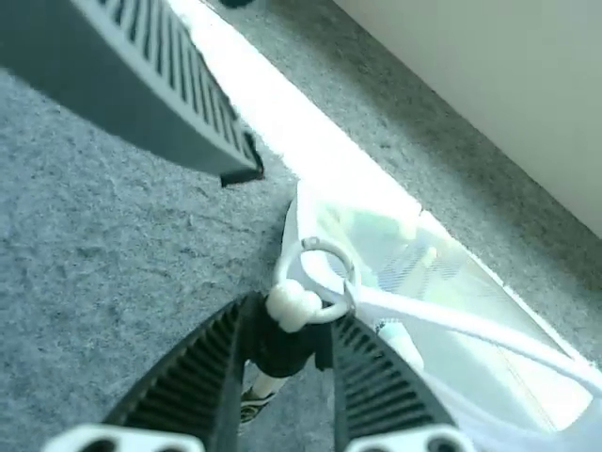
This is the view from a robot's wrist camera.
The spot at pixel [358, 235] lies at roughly 12.6 in from the camera.
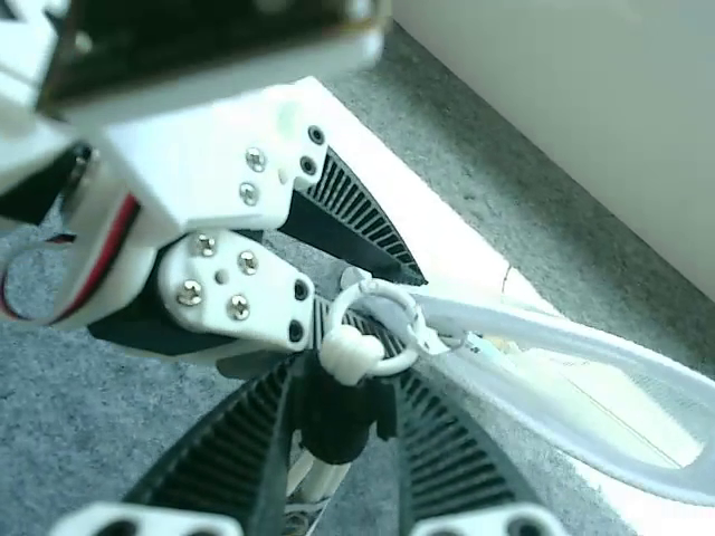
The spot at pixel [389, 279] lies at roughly 7.3 in from the camera.
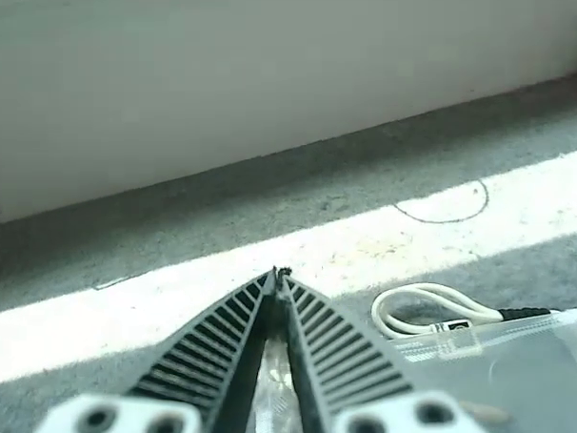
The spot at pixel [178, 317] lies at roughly 14.4 in from the camera.
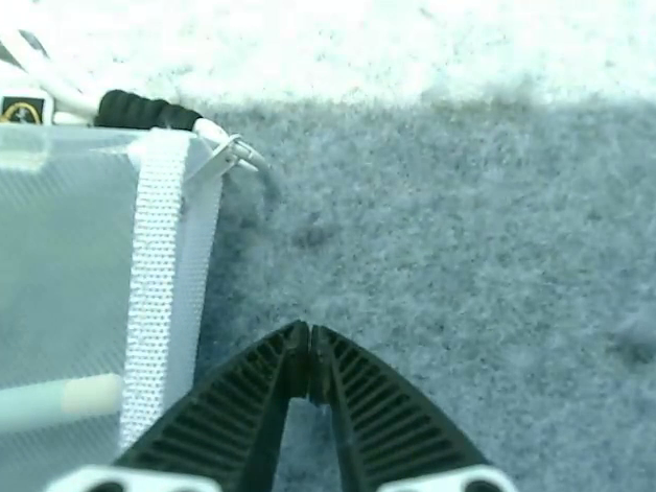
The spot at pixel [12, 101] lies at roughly 6.1 in from the camera.
